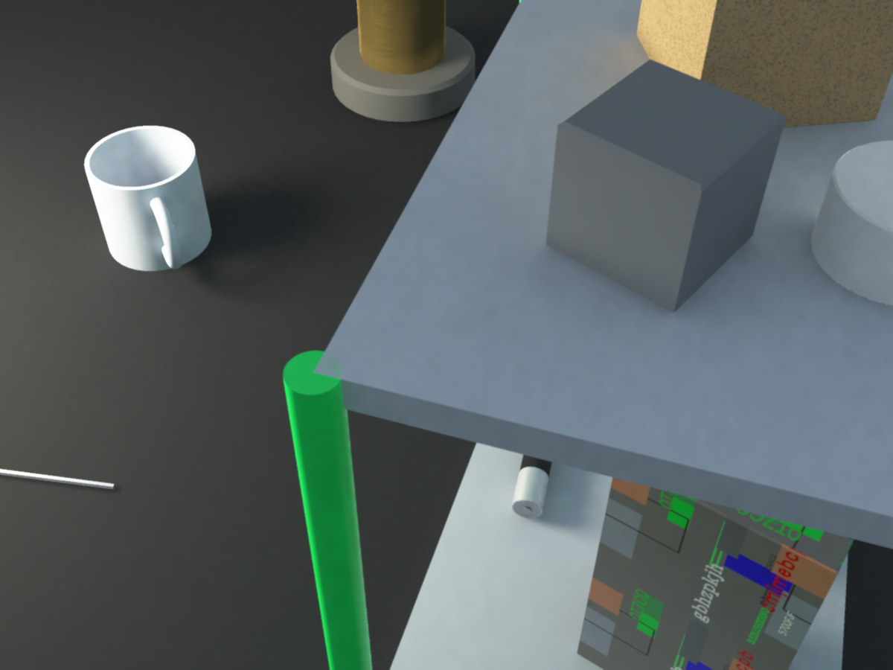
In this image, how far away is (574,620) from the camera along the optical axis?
1.867 feet

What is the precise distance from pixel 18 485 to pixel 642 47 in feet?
1.516

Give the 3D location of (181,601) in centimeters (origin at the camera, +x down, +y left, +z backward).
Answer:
(15.3, 15.2, -59.1)

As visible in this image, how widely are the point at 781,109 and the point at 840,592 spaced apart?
307 millimetres

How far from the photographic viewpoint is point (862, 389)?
1.037ft

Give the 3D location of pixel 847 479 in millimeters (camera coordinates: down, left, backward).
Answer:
(41, -114, -292)

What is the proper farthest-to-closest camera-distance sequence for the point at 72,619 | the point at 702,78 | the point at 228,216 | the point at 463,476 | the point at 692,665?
the point at 228,216 > the point at 463,476 > the point at 72,619 > the point at 692,665 > the point at 702,78

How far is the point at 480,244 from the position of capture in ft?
1.190

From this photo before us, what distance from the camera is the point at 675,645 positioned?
0.493 meters

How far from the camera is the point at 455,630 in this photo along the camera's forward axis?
56.4 cm

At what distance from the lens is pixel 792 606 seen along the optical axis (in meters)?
0.423

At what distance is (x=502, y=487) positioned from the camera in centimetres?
63.2

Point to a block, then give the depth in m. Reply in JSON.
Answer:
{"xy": [661, 181], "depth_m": 0.310}

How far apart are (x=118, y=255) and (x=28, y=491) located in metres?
0.215

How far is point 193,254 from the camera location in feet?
2.614

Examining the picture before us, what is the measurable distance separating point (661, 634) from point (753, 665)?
0.046 m

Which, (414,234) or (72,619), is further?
(72,619)

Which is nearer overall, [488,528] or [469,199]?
[469,199]
